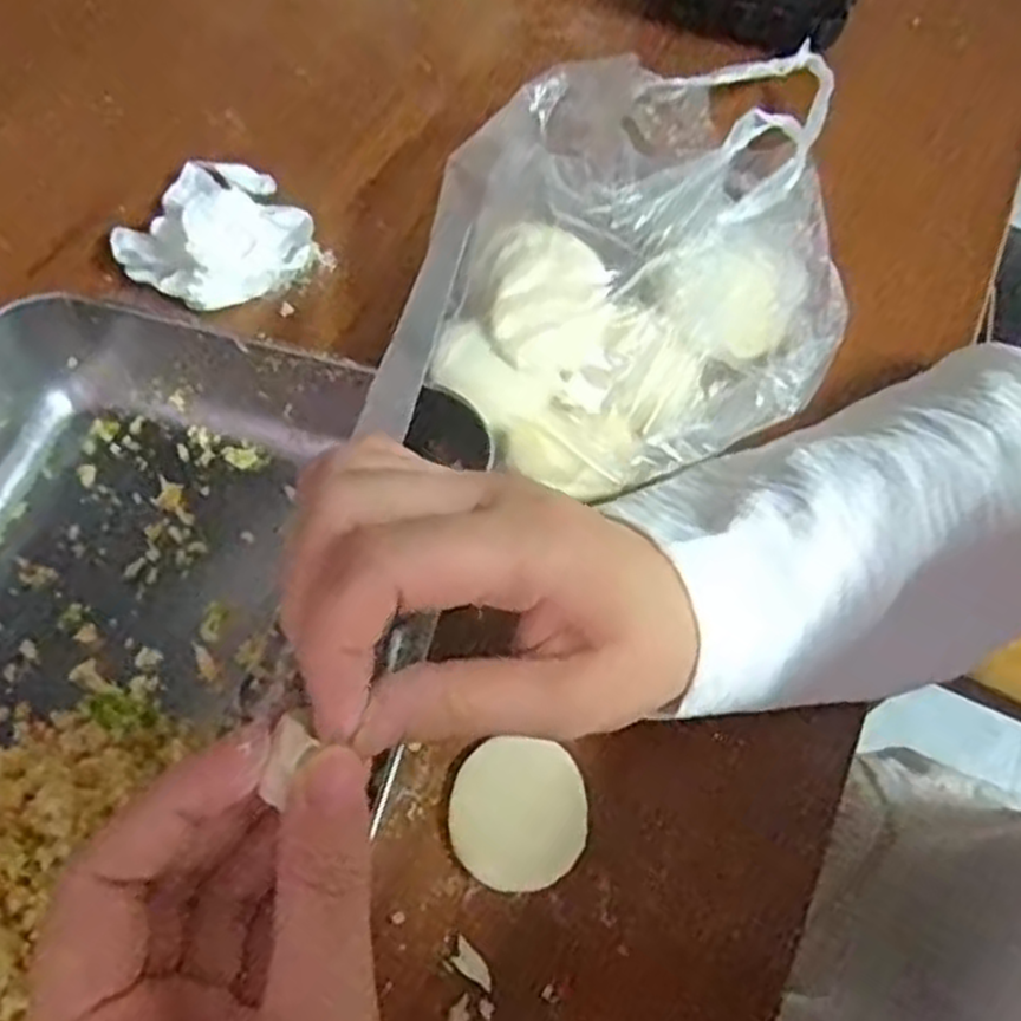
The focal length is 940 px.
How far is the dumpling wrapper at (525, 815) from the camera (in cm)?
30.7
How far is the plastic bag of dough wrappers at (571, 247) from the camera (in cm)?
40.7
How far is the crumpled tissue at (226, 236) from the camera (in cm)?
40.7
